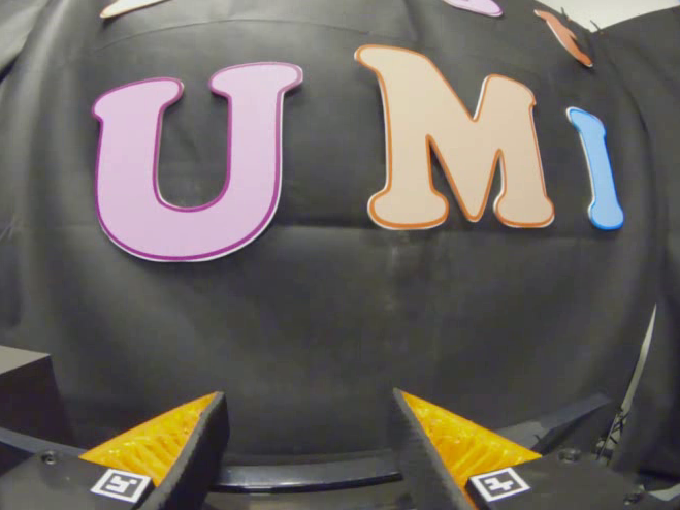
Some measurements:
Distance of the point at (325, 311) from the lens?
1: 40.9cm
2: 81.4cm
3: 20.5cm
1
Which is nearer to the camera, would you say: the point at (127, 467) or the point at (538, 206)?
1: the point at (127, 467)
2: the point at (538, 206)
1
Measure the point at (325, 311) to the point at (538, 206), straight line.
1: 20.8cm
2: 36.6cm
2
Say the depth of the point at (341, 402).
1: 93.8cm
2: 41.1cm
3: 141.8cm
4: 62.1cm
2
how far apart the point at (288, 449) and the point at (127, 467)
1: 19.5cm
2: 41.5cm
2
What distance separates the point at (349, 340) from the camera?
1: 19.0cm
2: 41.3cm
2
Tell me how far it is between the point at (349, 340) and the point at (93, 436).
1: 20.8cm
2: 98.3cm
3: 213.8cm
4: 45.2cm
4
